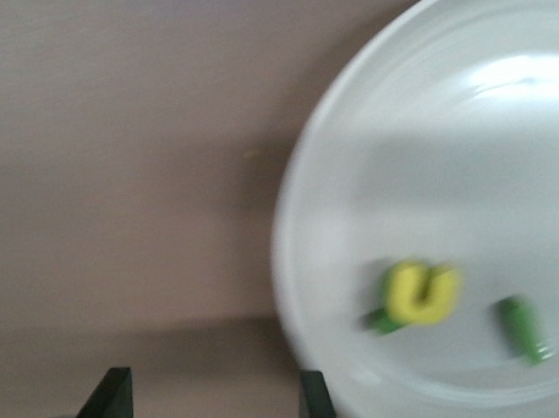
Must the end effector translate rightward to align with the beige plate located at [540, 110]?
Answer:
yes
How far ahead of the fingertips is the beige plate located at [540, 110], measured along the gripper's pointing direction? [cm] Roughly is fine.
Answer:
3 cm
